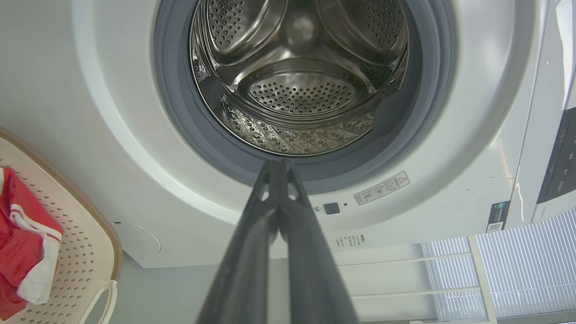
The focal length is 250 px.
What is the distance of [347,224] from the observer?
1.406 ft

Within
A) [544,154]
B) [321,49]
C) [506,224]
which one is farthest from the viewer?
[321,49]

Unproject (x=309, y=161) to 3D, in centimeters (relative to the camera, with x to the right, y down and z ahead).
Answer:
(3.5, -0.1, 43.5)

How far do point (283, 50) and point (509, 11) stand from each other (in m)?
0.498

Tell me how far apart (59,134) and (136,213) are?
0.173m

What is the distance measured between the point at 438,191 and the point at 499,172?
7.7cm

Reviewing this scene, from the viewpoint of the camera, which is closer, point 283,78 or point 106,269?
point 106,269

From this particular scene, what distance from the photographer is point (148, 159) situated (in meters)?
0.383

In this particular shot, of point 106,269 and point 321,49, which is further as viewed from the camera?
point 321,49

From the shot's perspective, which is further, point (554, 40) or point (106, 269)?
point (106, 269)

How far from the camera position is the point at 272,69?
2.257 ft

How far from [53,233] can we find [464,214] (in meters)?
0.611

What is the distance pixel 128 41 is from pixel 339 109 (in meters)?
0.574

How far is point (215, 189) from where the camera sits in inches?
16.57

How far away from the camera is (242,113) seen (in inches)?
28.31

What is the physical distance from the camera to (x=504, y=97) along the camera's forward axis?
27.8 centimetres

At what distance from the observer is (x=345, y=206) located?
0.419 m

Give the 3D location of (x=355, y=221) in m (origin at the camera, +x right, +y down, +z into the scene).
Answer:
(0.110, 0.097, 0.424)

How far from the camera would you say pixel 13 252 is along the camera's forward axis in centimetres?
29.3

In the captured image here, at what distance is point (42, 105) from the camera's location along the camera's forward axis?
32.8cm

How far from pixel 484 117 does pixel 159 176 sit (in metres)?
0.450

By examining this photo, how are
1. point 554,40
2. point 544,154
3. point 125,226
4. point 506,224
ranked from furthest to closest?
point 125,226 > point 506,224 > point 544,154 > point 554,40

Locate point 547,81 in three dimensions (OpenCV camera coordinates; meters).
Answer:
(0.275, -0.086, 0.260)
